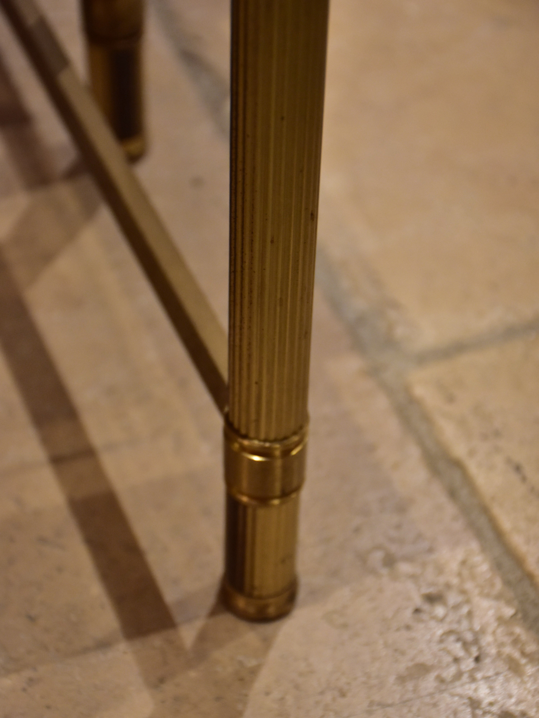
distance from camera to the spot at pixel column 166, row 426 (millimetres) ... 595
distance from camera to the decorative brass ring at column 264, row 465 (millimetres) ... 478
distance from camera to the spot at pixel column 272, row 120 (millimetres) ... 417
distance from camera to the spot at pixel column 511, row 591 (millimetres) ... 537
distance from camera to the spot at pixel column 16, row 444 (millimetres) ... 584
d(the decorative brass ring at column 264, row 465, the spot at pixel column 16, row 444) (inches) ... 5.8
